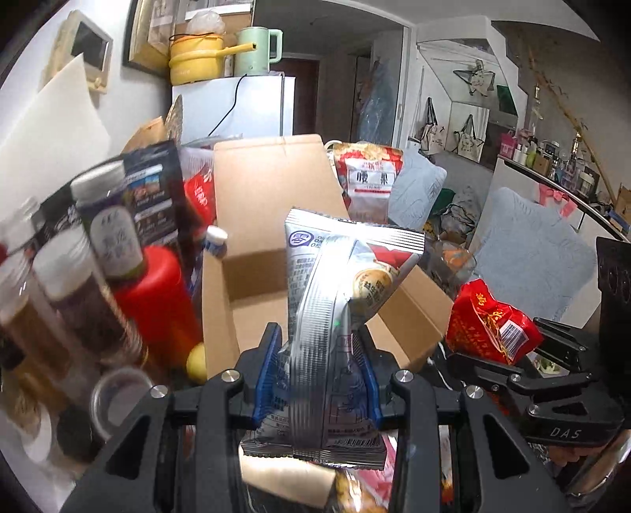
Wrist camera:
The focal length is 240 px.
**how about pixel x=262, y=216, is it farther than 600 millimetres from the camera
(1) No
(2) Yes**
1

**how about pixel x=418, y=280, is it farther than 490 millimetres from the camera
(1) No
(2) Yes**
1

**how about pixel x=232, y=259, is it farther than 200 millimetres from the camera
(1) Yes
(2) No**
1

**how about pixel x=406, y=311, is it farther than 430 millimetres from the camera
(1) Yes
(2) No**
2

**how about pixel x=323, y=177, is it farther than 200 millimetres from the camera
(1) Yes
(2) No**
1

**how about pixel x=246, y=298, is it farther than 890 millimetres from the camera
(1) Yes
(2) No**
2

